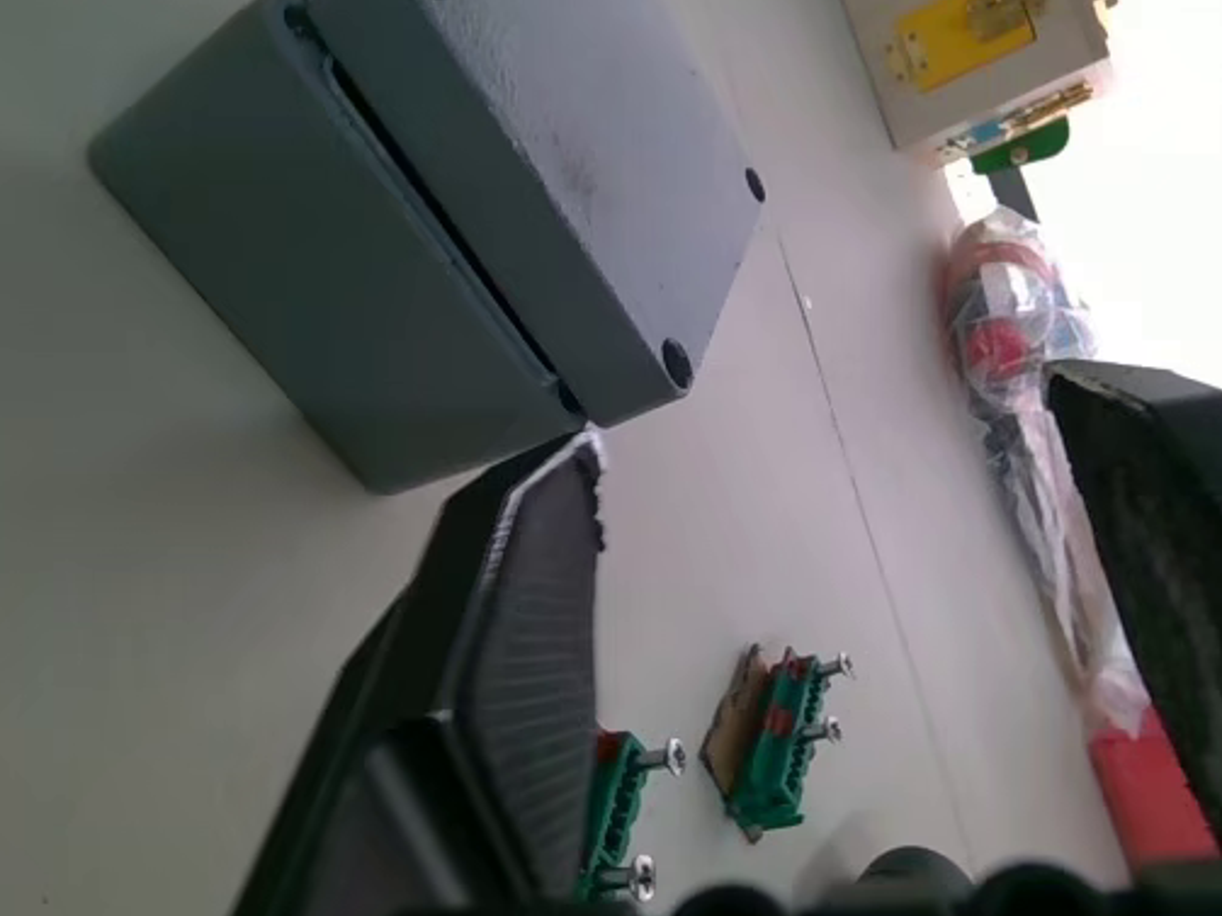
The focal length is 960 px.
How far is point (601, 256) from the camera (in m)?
0.125
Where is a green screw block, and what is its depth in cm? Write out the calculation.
Position in the image: (768, 790)
Endpoints: (756, 835), (815, 660)
Span in pixels = √((815 − 756)² + (835 − 660)²) = 185 px
Actual span ≈ 4.3 cm
Distance from the camera = focal length × actual span ÷ span in pixels = 960 × 4.3 ÷ 185 = 22.3 cm
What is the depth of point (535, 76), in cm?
12.5
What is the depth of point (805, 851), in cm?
23.4
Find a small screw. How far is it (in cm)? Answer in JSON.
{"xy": [635, 878], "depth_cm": 15.3}
